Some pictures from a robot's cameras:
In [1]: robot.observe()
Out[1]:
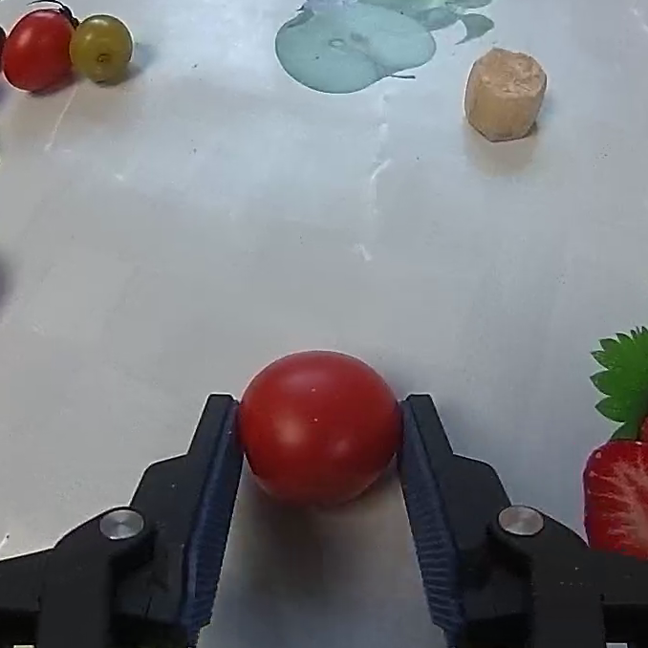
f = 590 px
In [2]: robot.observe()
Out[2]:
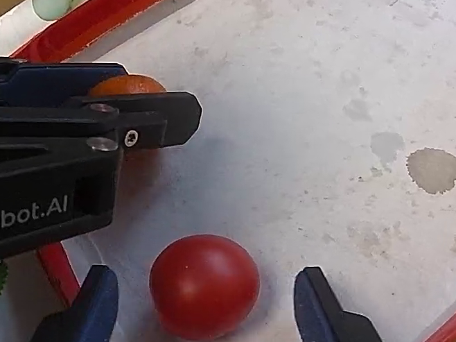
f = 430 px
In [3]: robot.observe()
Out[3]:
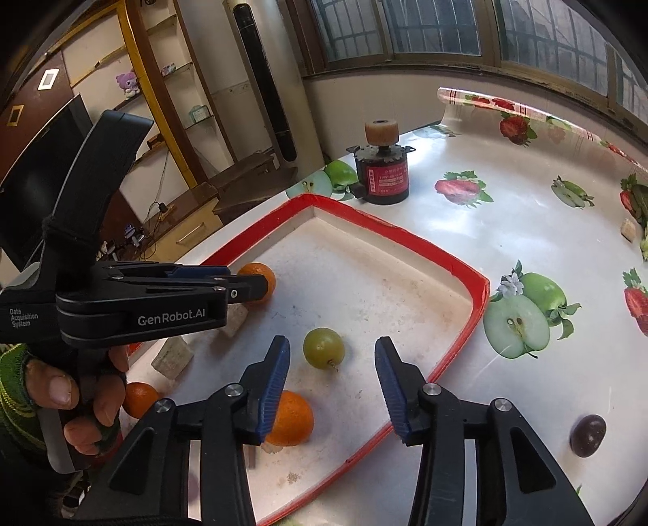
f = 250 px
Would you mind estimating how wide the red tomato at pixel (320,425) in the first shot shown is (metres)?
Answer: I'd say 0.032 meters.
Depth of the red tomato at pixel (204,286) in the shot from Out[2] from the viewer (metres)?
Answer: 0.115 meters from the camera.
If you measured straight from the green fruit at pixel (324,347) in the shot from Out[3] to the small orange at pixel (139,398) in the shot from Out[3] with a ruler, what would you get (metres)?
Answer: They're about 0.151 meters apart.
